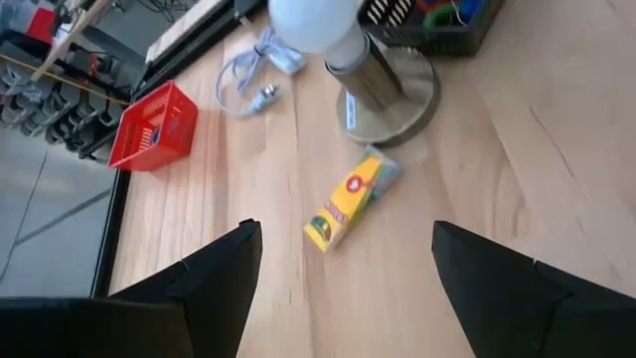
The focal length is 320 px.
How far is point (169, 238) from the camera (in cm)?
45.0
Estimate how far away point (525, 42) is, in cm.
24.8
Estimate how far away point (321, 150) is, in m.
0.336
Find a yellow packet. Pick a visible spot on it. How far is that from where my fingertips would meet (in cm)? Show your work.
Where the fingertips would meet: at (350, 238), depth ≈ 11.0 cm
Yellow packet: at (350, 199), depth ≈ 27.2 cm
Ahead = object depth - fingertip depth = 27.2 - 11.0 = 16.2 cm
Right of the fingertips ≈ 1.5 cm
Down from the fingertips ≈ -0.4 cm
Straight-line distance = √(ahead² + right² + down²) = √(16.2² + 1.5² + (-0.4)²) = 16.3 cm
